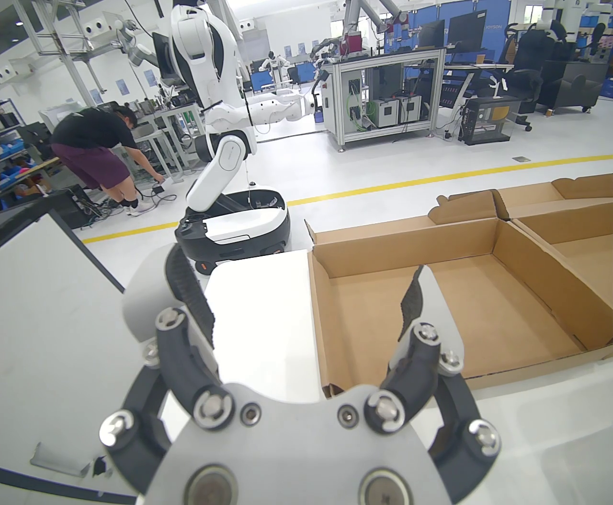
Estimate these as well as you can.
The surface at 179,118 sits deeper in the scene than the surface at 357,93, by 0.83 m.
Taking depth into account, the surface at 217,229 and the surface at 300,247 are 0.58 m apart.
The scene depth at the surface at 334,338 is 0.28 m.
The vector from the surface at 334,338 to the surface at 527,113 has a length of 4.74 m.
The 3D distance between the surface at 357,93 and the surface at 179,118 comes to 2.75 m.
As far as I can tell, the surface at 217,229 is 1.34 m from the camera.
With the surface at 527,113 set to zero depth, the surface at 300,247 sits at -1.34 m.
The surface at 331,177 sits 2.43 m from the camera.
